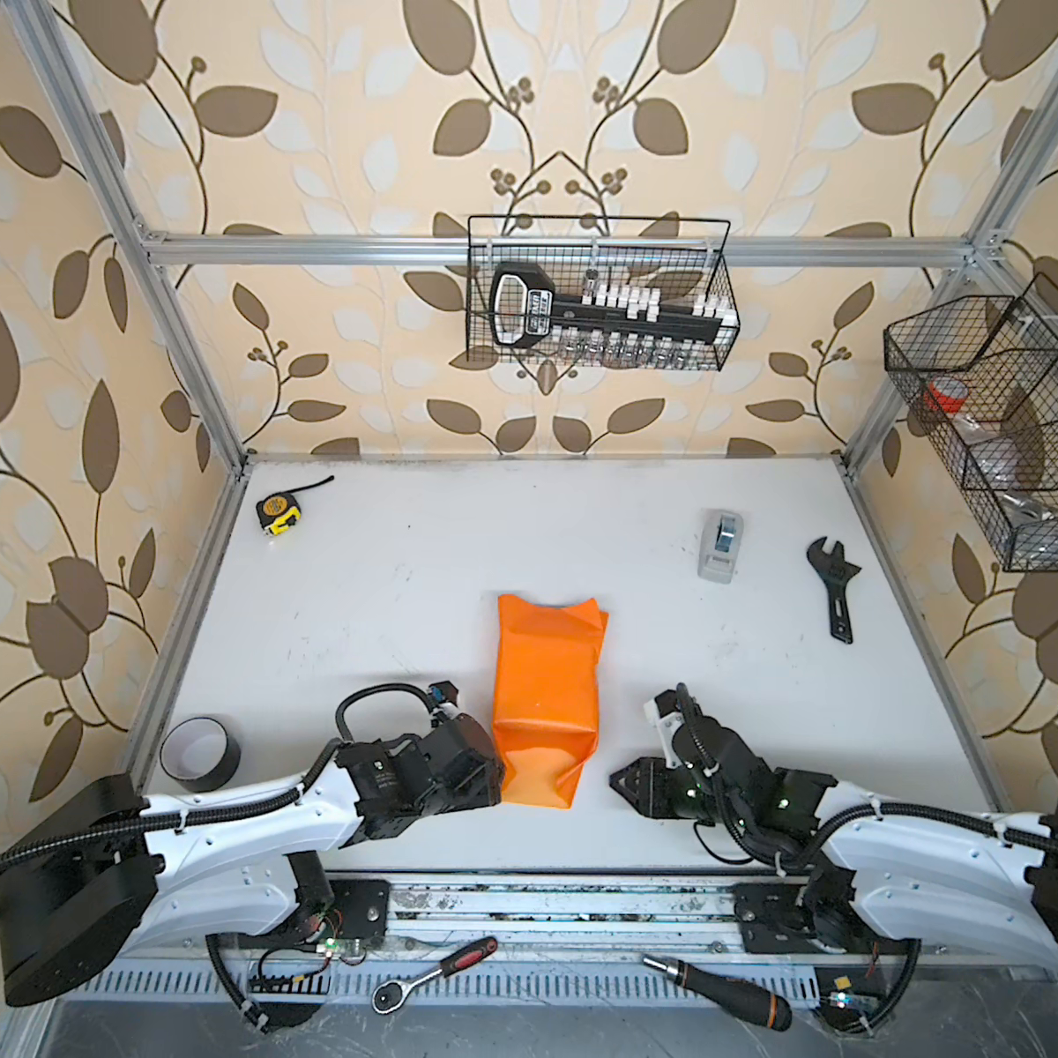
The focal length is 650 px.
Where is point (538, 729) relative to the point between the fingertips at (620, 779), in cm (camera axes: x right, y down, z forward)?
-10.7, -6.6, 0.1
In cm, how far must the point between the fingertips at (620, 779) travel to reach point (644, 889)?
12.6
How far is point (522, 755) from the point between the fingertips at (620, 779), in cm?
13.2
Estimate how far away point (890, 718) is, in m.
0.925
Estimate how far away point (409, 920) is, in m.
0.764
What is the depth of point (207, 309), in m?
1.026
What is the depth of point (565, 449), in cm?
125.9
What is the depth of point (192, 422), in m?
1.139
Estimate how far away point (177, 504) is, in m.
1.075
